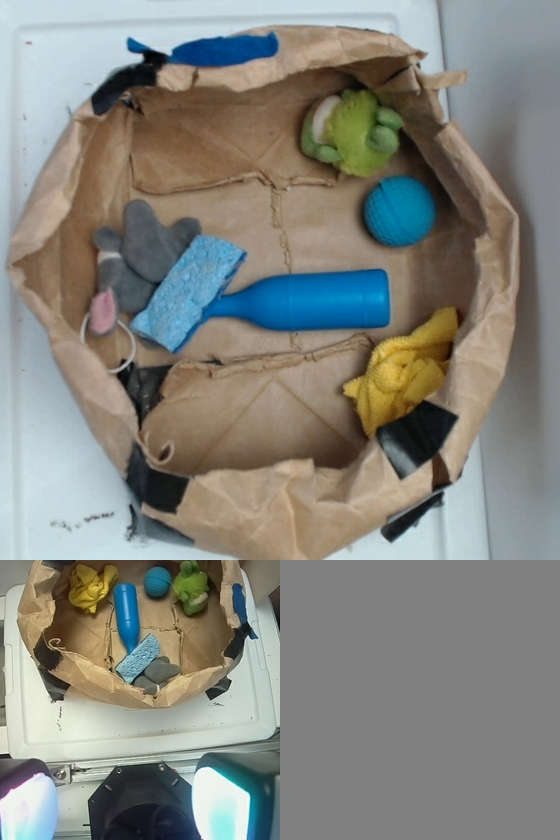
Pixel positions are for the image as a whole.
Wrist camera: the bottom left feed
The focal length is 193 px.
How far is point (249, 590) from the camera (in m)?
0.289
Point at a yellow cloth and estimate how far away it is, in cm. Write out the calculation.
Position in the image: (92, 586)
Endpoints: (70, 572), (107, 594)
Apparent size = sqrt((107 - 70)**2 + (594 - 572)**2) = 43 px
Physical size ~ 5.8 cm
Depth = focal length * physical size / apparent size = 193 * 5.8 / 43 = 26.0 cm
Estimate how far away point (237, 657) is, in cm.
17.3
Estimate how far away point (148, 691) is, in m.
0.246
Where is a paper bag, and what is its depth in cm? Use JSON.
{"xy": [79, 680], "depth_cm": 17.2}
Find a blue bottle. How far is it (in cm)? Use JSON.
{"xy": [127, 613], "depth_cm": 26.2}
